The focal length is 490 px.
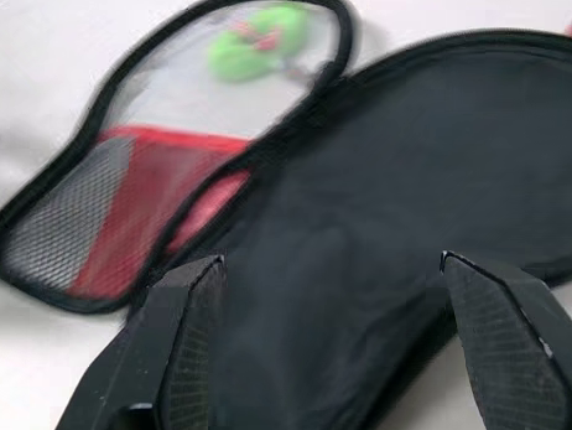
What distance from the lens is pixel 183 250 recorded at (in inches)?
8.70

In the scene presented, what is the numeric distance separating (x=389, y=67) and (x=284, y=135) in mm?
69

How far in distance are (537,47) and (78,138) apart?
0.264m

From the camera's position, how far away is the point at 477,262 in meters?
0.094

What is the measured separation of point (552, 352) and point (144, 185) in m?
0.232

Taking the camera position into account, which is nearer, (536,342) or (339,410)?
(536,342)

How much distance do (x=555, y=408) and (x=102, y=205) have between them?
24.3 centimetres

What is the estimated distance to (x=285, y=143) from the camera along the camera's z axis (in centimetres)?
24.9

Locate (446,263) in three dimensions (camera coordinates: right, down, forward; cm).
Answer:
(3.6, 1.1, 10.9)

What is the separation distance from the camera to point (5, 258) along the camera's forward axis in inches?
10.10

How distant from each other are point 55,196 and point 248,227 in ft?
0.421

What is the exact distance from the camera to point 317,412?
161mm

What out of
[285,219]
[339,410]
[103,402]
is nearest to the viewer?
[103,402]

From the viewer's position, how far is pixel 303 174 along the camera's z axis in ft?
0.771

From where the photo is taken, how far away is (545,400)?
0.065 m

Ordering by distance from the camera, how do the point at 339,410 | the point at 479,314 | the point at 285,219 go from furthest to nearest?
the point at 285,219 > the point at 339,410 > the point at 479,314

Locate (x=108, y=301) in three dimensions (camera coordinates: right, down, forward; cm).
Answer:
(-8.2, 4.0, 22.2)

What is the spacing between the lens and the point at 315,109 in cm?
25.8

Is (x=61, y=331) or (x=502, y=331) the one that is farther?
(x=61, y=331)

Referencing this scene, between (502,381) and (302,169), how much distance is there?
16.9 cm

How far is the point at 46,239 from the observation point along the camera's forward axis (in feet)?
0.844

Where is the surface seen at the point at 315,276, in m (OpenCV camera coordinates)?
(0.012, 0.025, 0.195)

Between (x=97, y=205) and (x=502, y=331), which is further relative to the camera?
(x=97, y=205)
